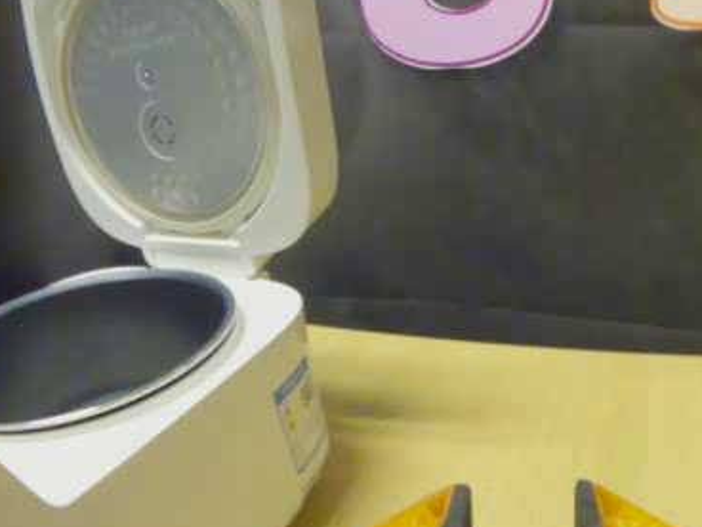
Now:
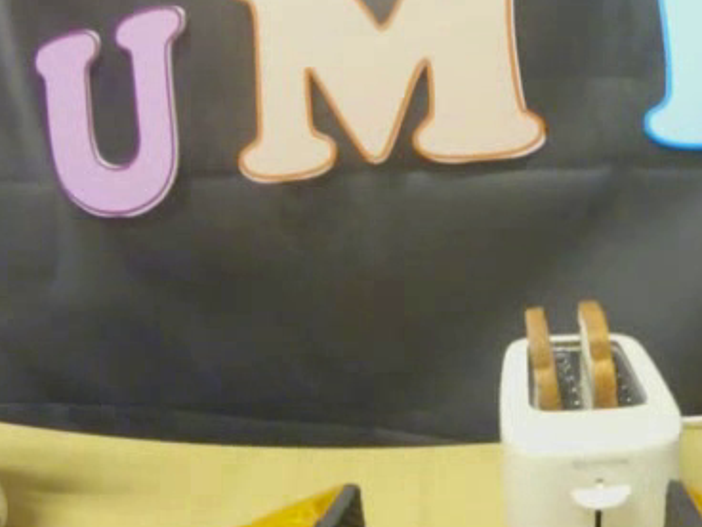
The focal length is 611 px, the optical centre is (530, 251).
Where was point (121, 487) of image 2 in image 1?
[473, 410]
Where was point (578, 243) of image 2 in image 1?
out of view
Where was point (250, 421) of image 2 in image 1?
[602, 323]
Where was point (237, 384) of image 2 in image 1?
[596, 278]
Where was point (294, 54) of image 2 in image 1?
out of view
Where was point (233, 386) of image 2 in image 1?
[590, 280]
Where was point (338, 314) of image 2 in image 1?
out of view
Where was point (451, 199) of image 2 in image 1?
out of view
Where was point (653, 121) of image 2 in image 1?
out of view
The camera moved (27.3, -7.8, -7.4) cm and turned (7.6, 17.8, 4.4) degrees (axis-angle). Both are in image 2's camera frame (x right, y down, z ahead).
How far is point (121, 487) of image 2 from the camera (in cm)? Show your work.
Same point in image 1: (473, 410)
Lens distortion: too large to triangulate
Estimated depth ≈ 51.8 cm
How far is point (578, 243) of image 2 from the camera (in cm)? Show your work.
Same point in image 1: out of view, so can't triangulate
Estimated depth ≈ 73.1 cm
